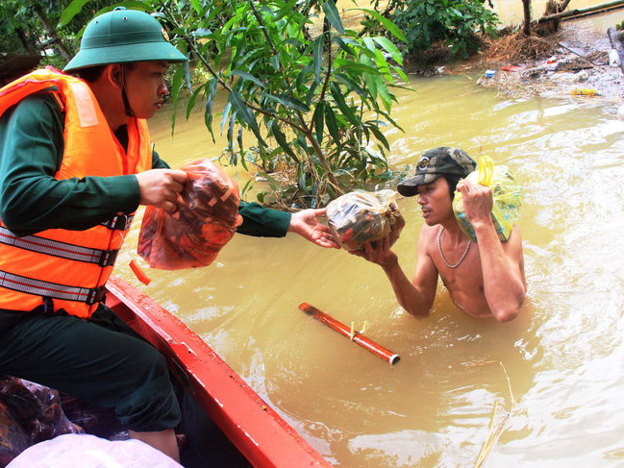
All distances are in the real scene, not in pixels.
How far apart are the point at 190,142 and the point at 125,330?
579 centimetres

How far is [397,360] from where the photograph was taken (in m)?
2.70

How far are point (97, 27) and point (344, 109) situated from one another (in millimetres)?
2039

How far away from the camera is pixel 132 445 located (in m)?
1.66

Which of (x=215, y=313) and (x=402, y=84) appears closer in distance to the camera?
(x=215, y=313)

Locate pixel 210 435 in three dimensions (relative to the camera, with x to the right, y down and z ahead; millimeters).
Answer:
(-477, 945, 2343)

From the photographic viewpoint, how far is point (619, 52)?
21.1 ft

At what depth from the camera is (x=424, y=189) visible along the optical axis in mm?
2385

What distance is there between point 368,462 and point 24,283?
157 cm

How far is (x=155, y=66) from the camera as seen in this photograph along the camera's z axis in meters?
1.69

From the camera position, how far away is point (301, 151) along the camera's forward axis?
4.39m

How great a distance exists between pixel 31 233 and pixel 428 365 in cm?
200

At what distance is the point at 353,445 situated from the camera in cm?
231

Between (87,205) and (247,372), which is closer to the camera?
(87,205)

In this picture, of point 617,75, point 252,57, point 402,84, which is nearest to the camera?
point 252,57

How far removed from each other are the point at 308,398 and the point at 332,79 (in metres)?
2.29

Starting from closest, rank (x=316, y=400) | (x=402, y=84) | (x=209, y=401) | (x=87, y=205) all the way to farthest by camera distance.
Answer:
(x=87, y=205) → (x=209, y=401) → (x=316, y=400) → (x=402, y=84)

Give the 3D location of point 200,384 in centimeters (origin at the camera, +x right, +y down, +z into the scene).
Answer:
(-47, 64, 212)

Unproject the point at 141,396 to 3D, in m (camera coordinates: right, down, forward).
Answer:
(-0.61, 0.58, 1.79)

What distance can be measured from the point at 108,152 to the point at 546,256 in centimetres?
286

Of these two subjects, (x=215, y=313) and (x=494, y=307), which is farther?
(x=215, y=313)

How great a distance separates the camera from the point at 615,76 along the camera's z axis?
6.24 metres

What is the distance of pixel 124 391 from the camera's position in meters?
1.81
